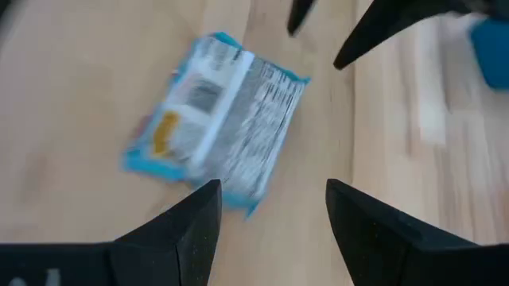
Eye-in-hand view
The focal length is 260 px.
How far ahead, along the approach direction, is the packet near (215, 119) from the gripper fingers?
~9.8 centimetres.

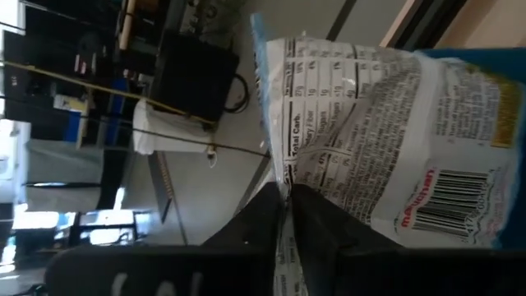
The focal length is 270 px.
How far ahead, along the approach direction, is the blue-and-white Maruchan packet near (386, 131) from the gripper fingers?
~0.5 centimetres.

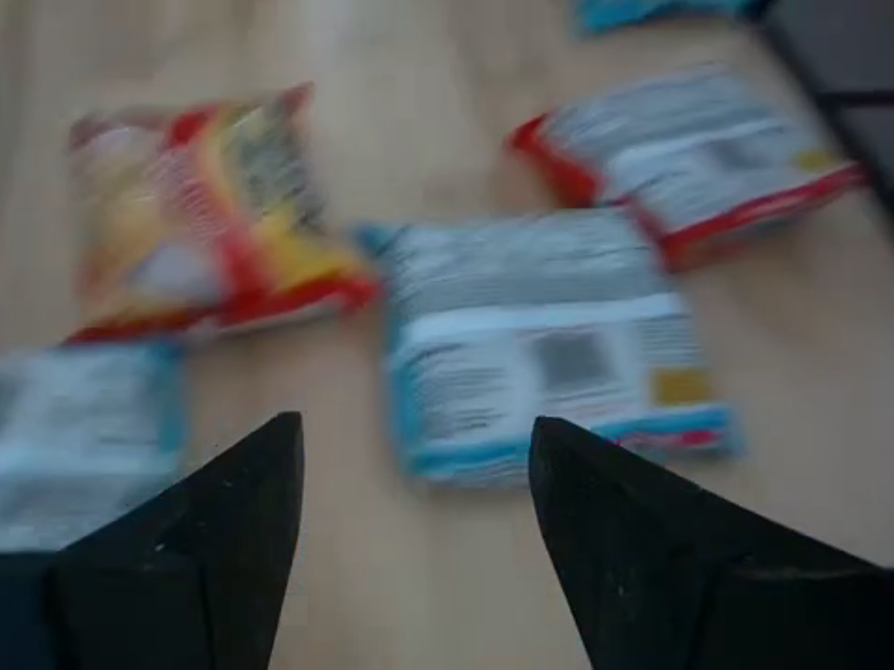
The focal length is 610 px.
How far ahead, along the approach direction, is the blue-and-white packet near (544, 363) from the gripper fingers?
~10.8 centimetres.

